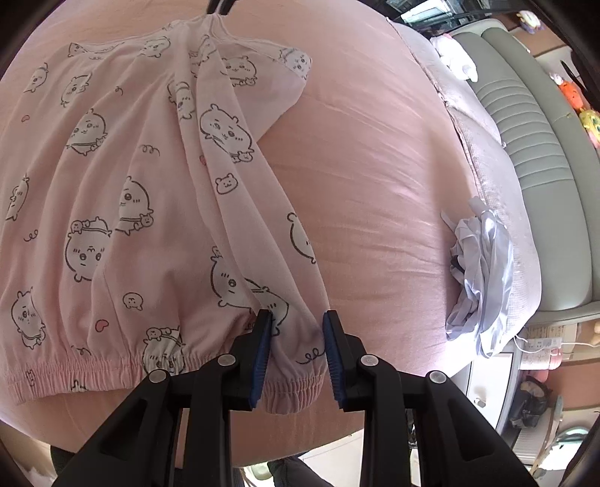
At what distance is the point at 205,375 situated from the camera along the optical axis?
6.7 centimetres

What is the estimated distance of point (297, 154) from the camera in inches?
7.09

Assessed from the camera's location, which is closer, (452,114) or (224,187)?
(224,187)

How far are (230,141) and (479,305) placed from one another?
11.20 inches

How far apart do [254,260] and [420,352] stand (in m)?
0.204

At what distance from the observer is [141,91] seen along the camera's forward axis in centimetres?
11.3

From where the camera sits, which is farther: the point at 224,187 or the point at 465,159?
the point at 465,159

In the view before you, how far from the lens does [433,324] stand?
223 mm

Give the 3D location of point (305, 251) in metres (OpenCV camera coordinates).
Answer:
(0.005, -0.003, 0.129)

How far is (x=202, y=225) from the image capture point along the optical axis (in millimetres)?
130

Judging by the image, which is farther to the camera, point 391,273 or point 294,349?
point 391,273

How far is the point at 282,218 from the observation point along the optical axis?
129mm

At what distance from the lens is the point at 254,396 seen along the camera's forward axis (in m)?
0.066

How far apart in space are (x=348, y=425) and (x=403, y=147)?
32.5cm

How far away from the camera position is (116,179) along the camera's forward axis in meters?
0.110

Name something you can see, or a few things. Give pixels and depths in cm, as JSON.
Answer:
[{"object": "pyjama cuff", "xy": [289, 390], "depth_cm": 11.6}]

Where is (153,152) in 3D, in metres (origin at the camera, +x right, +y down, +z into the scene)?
(-0.093, -0.068, 0.119)
